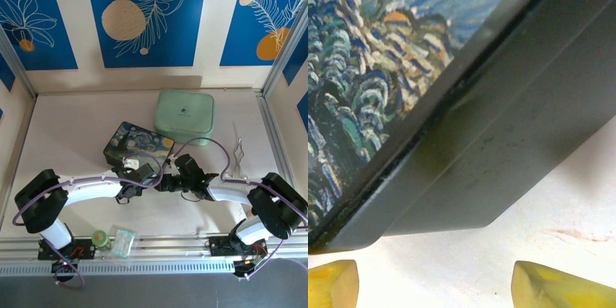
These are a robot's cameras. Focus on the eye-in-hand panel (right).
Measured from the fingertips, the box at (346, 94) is 65 millimetres away.
